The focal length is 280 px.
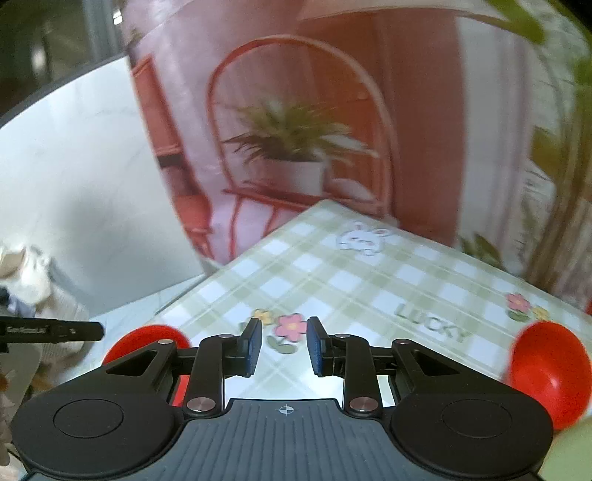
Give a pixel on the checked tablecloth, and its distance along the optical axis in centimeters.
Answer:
(352, 281), 35.1 centimeters

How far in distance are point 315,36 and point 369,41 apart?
0.084 metres

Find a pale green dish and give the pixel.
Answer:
(570, 451)

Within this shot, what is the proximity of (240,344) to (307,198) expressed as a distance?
51.7 centimetres

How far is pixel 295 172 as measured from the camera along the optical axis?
21.36 inches

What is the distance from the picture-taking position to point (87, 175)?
2.760 ft

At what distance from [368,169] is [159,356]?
0.441 metres

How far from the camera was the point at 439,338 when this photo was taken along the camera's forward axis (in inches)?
10.19

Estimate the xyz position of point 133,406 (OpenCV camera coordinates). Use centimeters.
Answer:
(-3.5, 3.4, 5.1)

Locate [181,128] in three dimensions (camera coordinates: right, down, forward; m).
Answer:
(-0.264, -0.341, 0.628)

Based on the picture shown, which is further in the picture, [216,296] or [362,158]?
[362,158]

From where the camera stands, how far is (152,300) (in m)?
1.165

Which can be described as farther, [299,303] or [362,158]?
[362,158]

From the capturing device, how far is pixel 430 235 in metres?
0.432

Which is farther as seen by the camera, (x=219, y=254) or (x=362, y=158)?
(x=219, y=254)

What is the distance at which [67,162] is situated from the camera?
783 millimetres

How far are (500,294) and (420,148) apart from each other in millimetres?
234

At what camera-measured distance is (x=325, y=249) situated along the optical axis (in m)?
0.411

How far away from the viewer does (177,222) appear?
3.469ft
